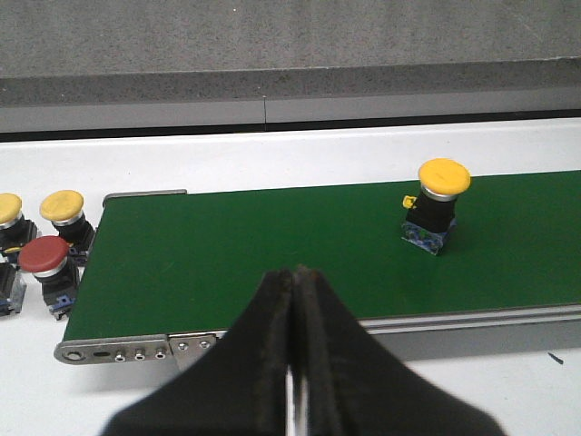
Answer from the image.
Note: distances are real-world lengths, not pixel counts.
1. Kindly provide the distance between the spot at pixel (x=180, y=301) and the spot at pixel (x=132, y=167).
About 27 cm
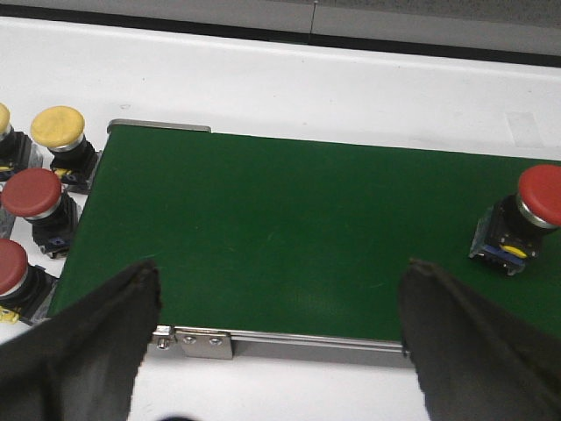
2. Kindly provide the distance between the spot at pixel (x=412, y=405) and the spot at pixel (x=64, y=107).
About 34 cm
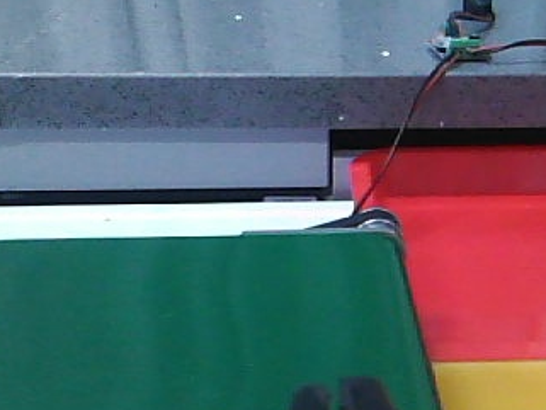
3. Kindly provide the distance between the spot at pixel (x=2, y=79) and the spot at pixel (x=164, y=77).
About 10 cm
